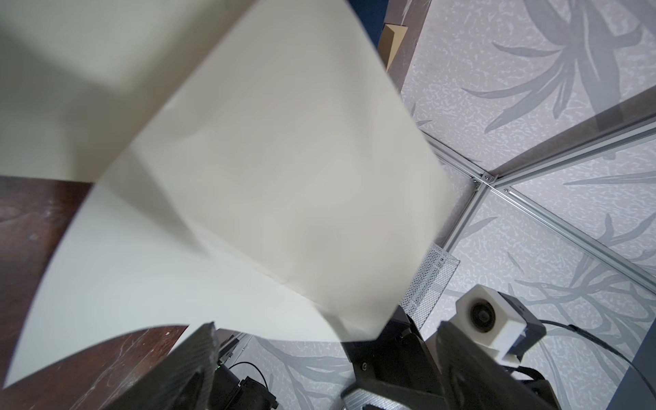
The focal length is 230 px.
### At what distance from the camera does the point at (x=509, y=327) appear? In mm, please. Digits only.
154

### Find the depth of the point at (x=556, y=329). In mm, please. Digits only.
686

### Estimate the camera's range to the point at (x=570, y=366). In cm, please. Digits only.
67.0

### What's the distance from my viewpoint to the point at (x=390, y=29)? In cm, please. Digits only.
27.1

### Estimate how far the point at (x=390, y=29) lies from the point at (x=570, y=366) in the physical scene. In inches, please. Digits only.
38.8

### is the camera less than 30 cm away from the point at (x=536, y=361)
nope

